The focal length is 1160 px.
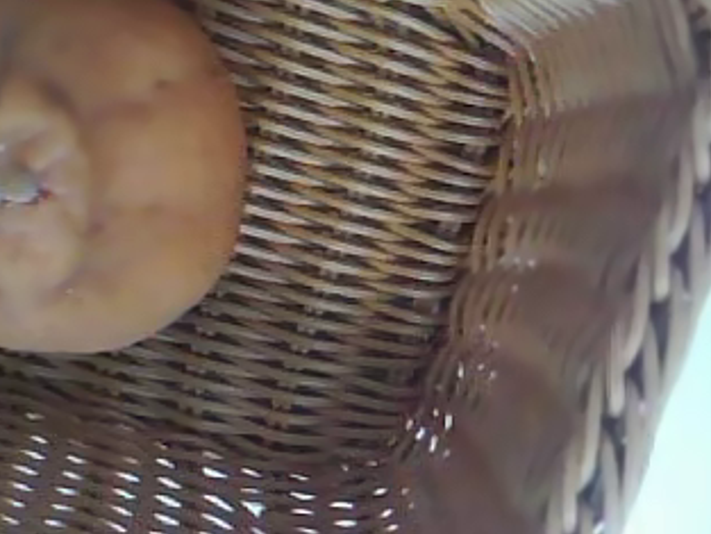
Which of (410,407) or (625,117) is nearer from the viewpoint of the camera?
(625,117)

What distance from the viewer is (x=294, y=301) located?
0.961 ft

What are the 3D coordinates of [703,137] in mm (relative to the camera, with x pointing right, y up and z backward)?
(62, 23, -204)

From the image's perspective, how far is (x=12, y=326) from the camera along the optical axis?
244 millimetres

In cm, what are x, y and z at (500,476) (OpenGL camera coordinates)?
(3.1, -4.5, -24.9)

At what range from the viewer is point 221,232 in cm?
25.9

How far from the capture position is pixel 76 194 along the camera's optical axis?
232 millimetres

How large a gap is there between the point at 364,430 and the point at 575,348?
88mm

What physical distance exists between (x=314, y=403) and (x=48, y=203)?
97mm

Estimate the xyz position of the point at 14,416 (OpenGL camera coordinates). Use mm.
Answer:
(-84, -37, -289)

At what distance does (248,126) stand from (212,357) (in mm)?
61

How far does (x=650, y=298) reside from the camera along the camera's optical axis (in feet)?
0.688

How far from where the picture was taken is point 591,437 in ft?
0.705

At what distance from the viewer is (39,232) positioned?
232 millimetres

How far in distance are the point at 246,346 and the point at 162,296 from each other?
1.96 inches

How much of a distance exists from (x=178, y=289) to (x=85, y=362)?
0.056 metres

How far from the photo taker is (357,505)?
0.297 m

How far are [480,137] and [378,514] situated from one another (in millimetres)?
98

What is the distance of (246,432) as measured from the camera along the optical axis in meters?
0.300
